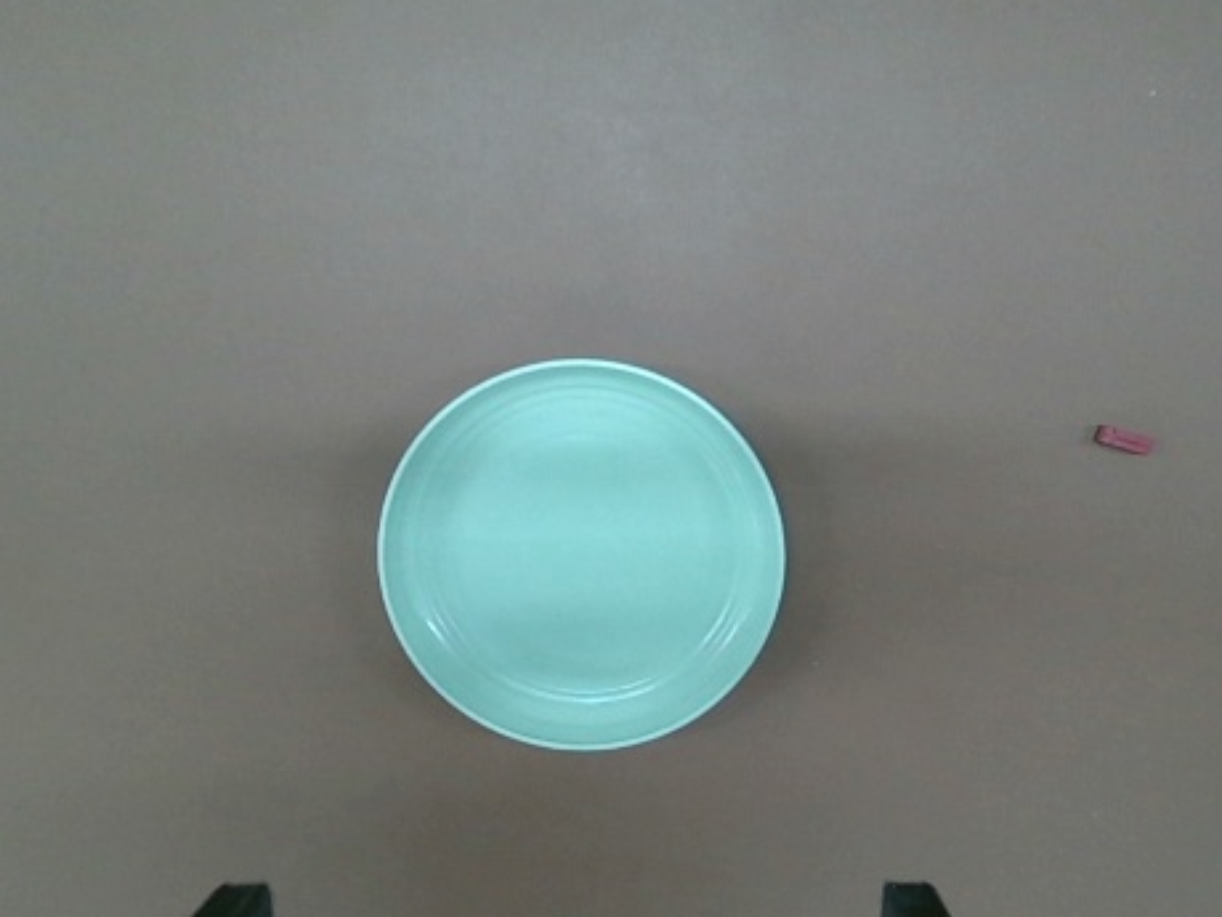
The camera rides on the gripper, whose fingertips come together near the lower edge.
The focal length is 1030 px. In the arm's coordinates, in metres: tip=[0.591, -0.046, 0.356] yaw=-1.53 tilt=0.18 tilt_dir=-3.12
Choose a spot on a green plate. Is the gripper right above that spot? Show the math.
Green plate: pixel (583, 554)
Going straight down, the gripper lands at: (624, 454)
Gap right in the picture ≈ -0.022 m
Gap up in the picture ≈ -0.049 m
Picture right, in the arm's axes = (cos(yaw), sin(yaw)) = (cos(-1.53), sin(-1.53)) = (0.041, -0.999)
Picture up, in the arm's axes = (-sin(yaw), cos(yaw)) = (0.999, 0.041)
Move = gap right * picture right + gap up * picture up = -0.022 * (0.041, -0.999) + (-0.049) * (0.999, 0.041) = (-0.050, 0.020) m
Goal = tip + move = (0.591, -0.046) + (-0.050, 0.020) = (0.541, -0.026) m
Distance to move = sqrt((-0.050)^2 + 0.020^2) = 0.054 m
Lined up (within 0.02 m)? 0.054 >= 0.02, so no
